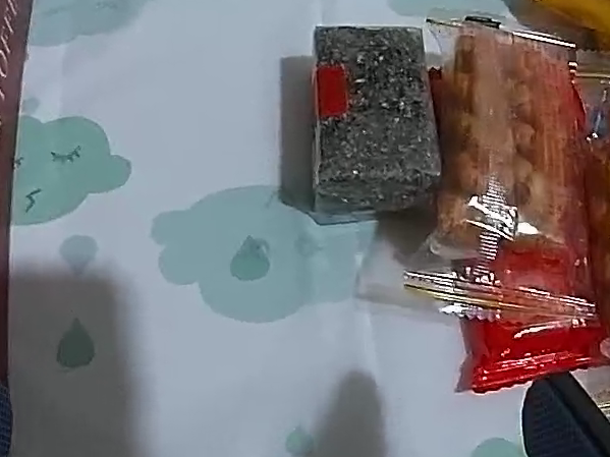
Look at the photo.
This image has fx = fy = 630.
Input: If this photo were flipped top-to-bottom, on which side of centre would the red pack be: left or right?
Output: right
Input: If the photo were read like a map with north at the top, which of the grey seed bar or the red pack would be further north?
Output: the grey seed bar
Input: Seen from behind a backlit sign showing this photo, does the red pack appear to the right or left of the grey seed bar?
Output: left
